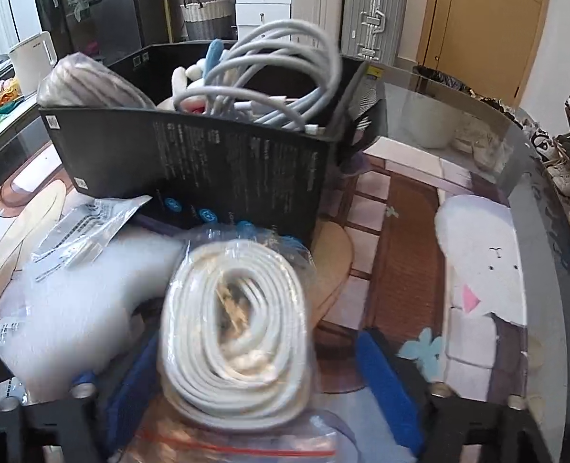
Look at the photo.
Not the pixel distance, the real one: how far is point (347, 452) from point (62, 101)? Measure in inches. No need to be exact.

9

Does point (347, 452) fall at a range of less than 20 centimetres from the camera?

Yes.

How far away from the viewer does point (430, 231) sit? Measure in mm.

172

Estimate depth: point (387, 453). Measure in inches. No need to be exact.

4

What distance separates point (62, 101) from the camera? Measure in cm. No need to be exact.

11

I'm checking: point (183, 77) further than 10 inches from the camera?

No.

